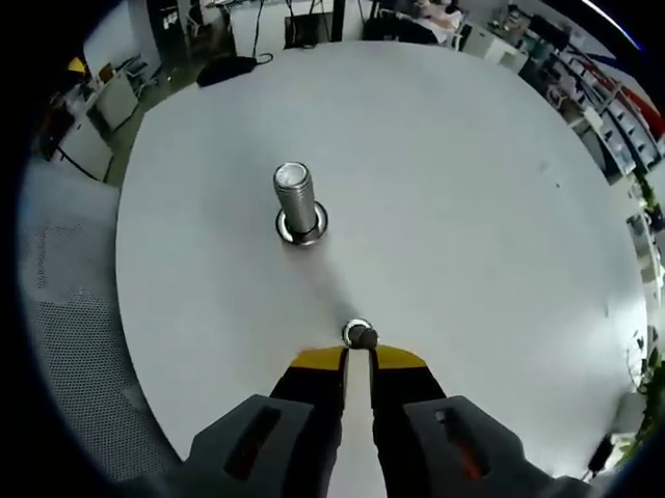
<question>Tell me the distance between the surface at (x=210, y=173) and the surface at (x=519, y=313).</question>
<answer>~32.5 centimeters</answer>
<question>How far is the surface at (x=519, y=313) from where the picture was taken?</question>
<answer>~15.3 centimeters</answer>
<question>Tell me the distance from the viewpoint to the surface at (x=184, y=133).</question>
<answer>~19.8 centimeters</answer>
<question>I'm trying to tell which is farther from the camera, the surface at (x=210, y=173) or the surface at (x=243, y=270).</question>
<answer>the surface at (x=210, y=173)</answer>
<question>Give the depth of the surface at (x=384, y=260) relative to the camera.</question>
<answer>~16.1 centimeters</answer>
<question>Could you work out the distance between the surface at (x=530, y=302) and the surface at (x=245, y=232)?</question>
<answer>~26.9 centimeters</answer>
